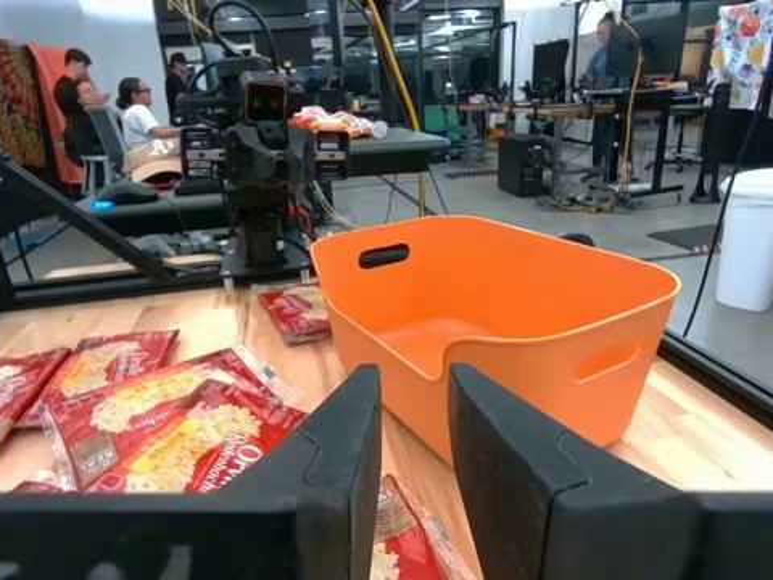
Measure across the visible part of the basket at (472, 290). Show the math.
Real span ~ 25.6 cm
Edges: (338, 351), (668, 314)
Apparent span = sqrt((668 - 338)**2 + (351 - 314)**2) = 332 px
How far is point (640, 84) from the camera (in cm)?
379.4
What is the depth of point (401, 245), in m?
0.522
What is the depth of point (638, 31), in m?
3.749
